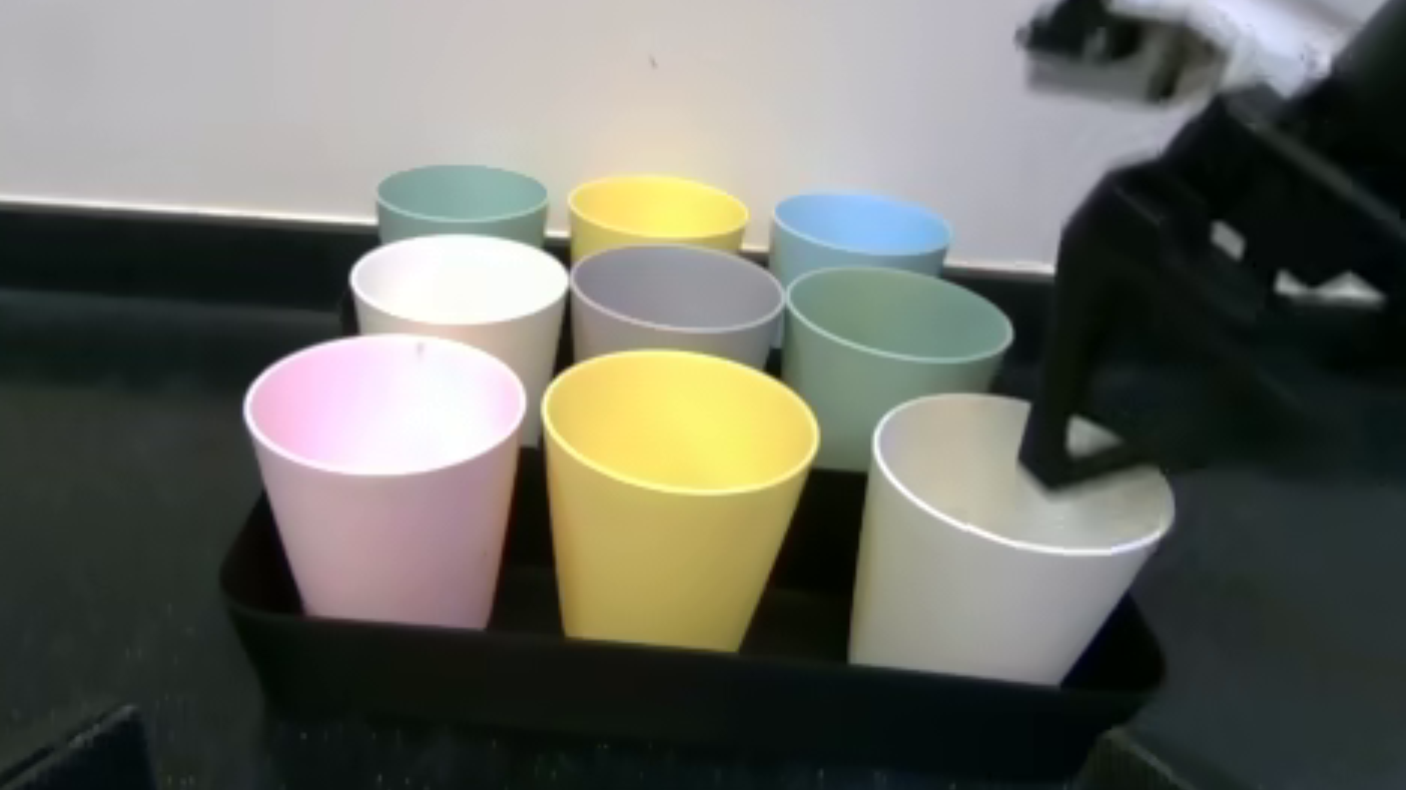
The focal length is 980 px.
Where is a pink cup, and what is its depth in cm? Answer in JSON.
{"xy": [389, 479], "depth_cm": 24.0}
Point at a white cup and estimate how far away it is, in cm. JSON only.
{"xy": [458, 292], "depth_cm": 36.4}
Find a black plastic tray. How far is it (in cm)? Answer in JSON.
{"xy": [527, 686], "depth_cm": 27.1}
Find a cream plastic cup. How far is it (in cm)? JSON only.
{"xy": [989, 545], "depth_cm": 23.7}
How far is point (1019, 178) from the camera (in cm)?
45.8
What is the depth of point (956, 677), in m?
0.257
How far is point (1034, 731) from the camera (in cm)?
26.7
